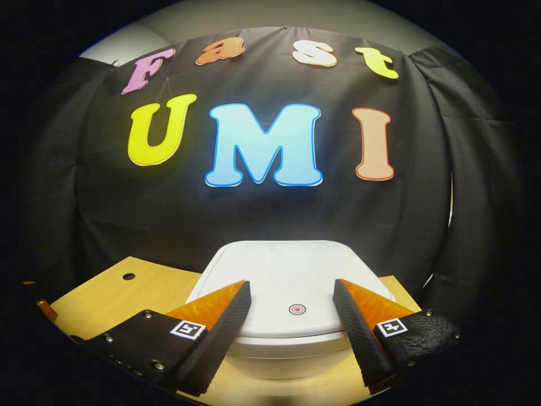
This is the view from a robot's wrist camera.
| camera-to-spot at pixel column 301, row 326 distance | 0.109 m |
| camera-to-spot at pixel column 246, row 196 distance | 0.539 m |
| camera-to-spot at pixel column 384, row 156 distance | 0.502 m |
| camera-to-spot at pixel column 152, row 168 distance | 0.527 m |
| camera-to-spot at pixel column 314, row 112 distance | 0.497 m |
| camera-to-spot at pixel column 162, row 140 distance | 0.512 m |
| the spot at pixel column 174, row 278 distance to camera | 0.496 m |
